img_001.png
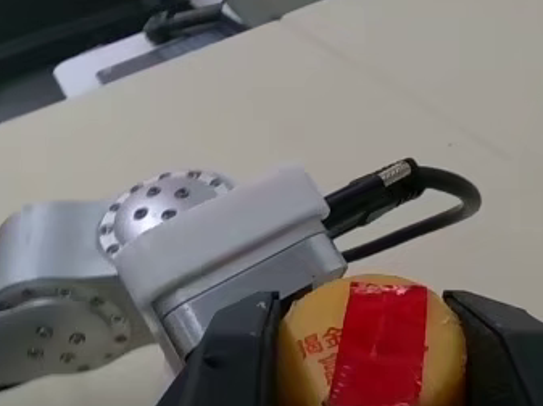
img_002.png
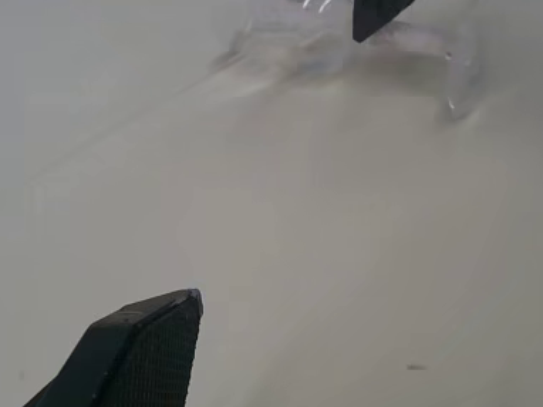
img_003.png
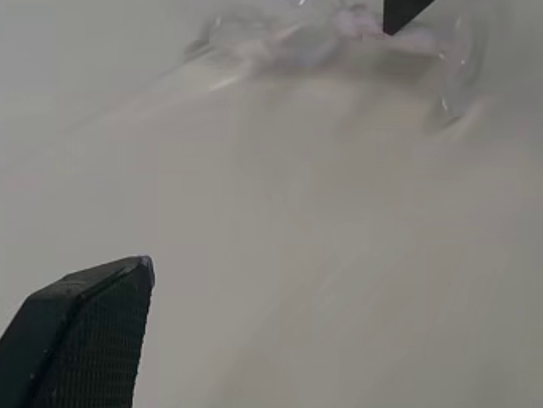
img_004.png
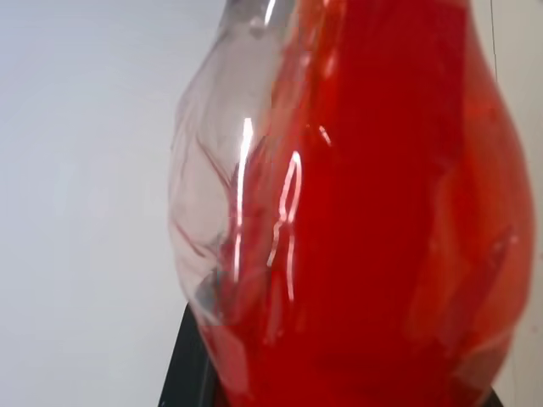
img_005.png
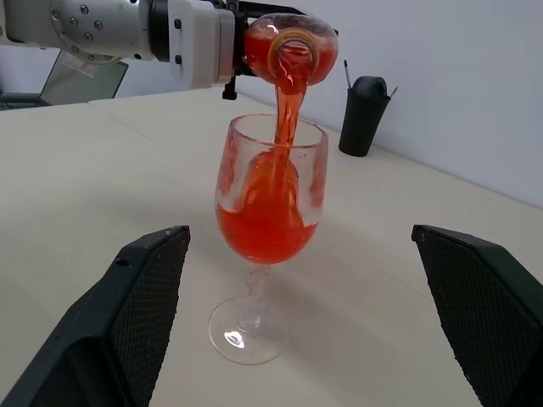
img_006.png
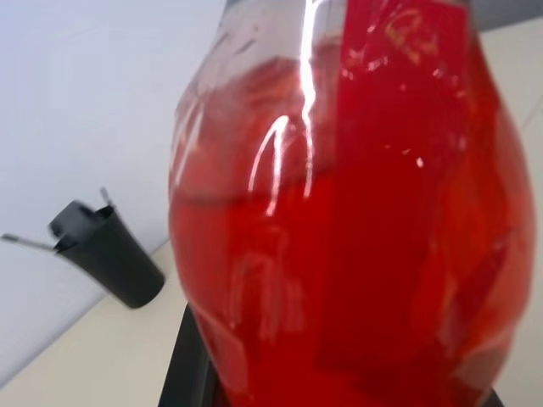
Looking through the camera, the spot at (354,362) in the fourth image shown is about 2.3 inches away.
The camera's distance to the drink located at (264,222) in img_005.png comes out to 7.6 inches.
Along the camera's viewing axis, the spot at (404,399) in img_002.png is 6.6 inches out.
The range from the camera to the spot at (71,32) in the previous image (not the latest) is 9.4 inches.
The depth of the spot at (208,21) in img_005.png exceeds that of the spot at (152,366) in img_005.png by 4.7 inches.
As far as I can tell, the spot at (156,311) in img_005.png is 3.0 inches from the camera.
